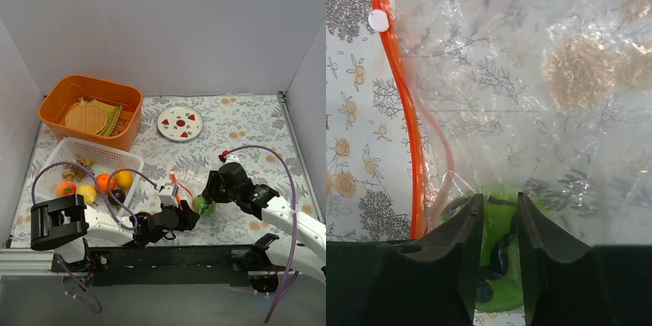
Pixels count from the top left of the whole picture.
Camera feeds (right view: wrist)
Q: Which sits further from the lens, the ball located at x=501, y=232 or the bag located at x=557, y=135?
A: Between the bag located at x=557, y=135 and the ball located at x=501, y=232, the more distant from the lens is the bag.
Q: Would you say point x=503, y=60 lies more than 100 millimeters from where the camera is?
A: yes
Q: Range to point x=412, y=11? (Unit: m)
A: From the lens, point x=412, y=11 is about 0.221 meters away.
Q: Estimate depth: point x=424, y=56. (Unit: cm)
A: Seen from the camera, point x=424, y=56 lies at a depth of 22.4 centimeters.
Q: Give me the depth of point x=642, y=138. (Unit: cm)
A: Along the camera's viewing axis, point x=642, y=138 is 17.2 centimeters out.
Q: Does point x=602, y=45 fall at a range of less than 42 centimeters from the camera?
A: yes
